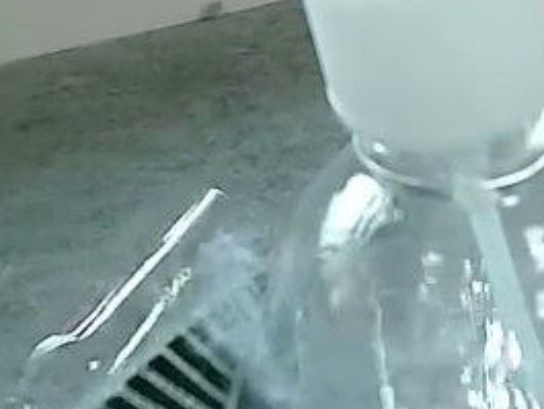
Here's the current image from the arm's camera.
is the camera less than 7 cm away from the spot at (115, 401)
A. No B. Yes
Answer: A
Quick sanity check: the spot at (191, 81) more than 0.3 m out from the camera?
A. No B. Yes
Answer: B
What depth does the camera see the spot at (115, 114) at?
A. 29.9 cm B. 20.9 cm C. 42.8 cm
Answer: C
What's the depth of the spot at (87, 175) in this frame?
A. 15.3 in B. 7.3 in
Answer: A
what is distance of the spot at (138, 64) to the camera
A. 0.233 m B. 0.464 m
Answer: B
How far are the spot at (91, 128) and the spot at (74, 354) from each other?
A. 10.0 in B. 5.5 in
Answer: B
